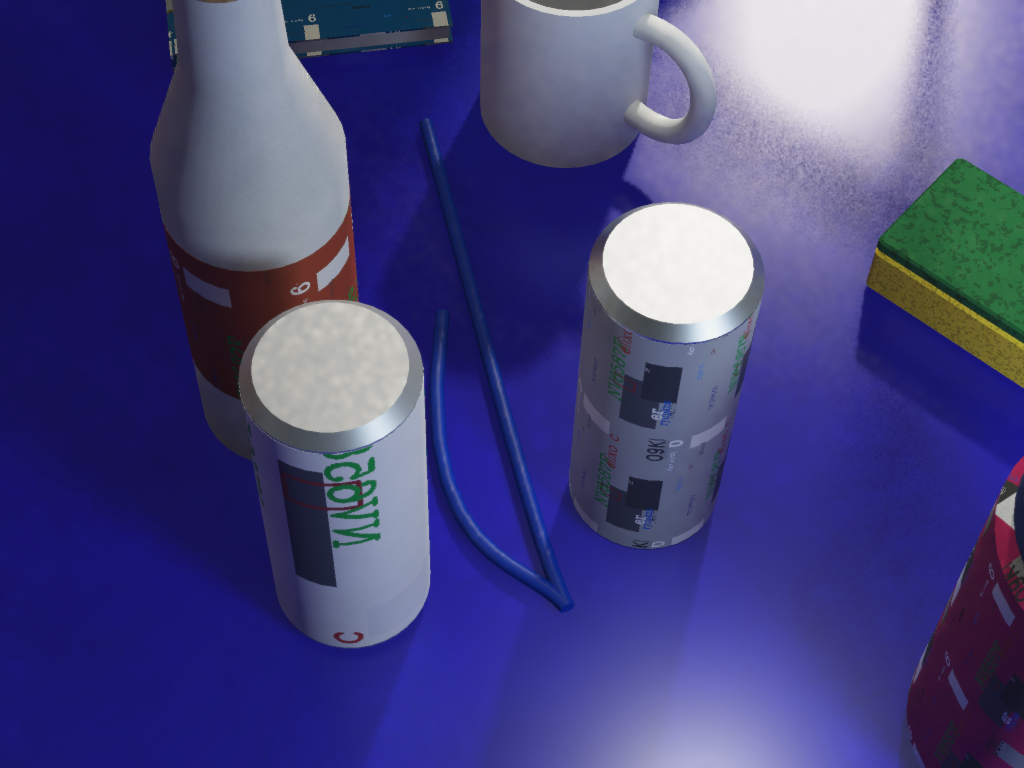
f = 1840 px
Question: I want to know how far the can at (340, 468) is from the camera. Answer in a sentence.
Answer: It's about 52.3 centimetres away.

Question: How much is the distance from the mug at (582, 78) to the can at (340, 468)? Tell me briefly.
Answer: Approximately 23.9 centimetres.

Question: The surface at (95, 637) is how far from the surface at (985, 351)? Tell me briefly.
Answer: Somewhere around 33.9 centimetres.

